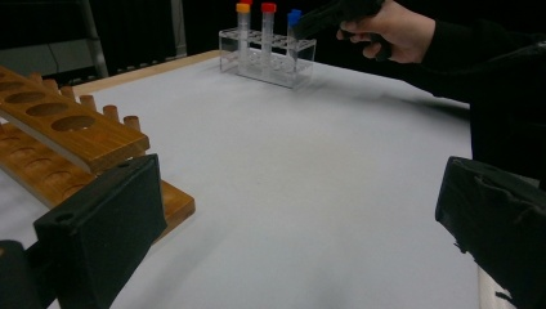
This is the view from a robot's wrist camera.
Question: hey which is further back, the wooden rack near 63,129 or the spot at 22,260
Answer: The wooden rack near 63,129

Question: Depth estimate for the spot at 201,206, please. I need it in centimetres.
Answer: Around 23.6 cm

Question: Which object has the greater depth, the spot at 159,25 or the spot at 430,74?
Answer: The spot at 159,25

